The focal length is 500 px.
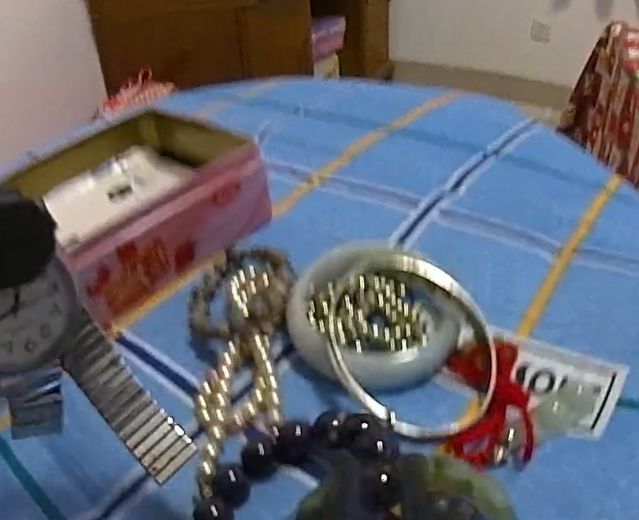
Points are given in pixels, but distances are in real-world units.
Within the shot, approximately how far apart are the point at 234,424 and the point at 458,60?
2.259 m

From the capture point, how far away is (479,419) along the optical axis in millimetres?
163

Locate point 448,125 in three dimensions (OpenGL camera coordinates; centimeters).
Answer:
(9.1, 10.0, -35.0)

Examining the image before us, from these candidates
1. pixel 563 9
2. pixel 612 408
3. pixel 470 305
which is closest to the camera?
pixel 612 408

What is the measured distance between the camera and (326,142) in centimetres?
34.7

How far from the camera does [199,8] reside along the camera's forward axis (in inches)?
45.86

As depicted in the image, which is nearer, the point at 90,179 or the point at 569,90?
the point at 90,179

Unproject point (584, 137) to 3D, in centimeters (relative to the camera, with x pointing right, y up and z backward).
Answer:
(72.0, 36.9, -123.5)

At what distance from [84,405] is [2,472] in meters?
0.047

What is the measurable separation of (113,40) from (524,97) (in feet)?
5.535

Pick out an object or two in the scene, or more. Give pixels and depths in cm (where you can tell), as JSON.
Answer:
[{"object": "red-corded charm", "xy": [499, 415], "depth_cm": 16.2}, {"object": "dark purple bead bracelet", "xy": [266, 456]}, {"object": "pearl necklace", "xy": [241, 358]}, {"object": "pale jade bangle", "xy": [380, 317]}, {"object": "thin silver bangle", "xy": [429, 423]}, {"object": "watch", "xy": [16, 321], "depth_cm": 9.9}]

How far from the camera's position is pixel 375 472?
0.104 m

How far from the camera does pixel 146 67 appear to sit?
1.334 m

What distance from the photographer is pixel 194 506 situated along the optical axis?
0.476 feet

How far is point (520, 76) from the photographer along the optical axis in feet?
6.616

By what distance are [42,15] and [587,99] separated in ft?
5.005

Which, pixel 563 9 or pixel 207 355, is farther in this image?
pixel 563 9

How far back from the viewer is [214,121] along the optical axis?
0.399 meters
